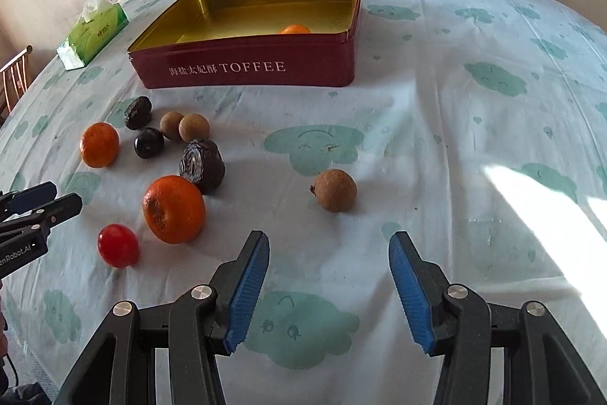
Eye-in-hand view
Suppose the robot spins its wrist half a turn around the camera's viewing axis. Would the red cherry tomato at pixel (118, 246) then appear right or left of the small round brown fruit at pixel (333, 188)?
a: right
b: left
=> a
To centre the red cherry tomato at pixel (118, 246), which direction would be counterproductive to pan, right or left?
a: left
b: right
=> b
